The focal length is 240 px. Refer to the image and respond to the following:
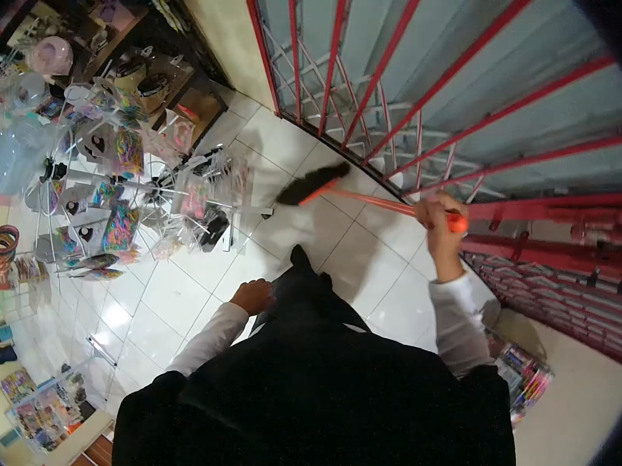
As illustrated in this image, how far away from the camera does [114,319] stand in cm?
122.8

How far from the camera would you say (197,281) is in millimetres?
1224

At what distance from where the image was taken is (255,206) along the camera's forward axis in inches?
47.87

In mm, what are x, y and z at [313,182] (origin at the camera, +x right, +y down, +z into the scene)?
(15, -256, 1203)

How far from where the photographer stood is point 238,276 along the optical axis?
1.227m

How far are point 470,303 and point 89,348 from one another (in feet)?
7.854

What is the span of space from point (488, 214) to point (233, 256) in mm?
1200

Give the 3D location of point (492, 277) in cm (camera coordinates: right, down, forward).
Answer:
(115.1, 26.6, 116.3)

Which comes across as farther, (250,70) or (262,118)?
(262,118)

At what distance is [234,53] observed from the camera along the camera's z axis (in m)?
0.758

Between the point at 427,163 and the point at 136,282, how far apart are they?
5.857 ft

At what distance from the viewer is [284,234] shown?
1.214m

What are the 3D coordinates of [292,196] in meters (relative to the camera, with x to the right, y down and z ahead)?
(-0.093, -0.185, 1.198)

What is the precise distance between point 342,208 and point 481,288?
3.562 feet

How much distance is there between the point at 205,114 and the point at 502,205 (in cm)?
145.5

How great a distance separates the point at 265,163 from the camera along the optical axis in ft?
4.002

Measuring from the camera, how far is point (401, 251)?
1.255 metres

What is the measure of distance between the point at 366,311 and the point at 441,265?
1007 mm

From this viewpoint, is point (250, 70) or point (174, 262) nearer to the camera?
point (250, 70)

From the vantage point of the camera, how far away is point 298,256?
124.2 centimetres
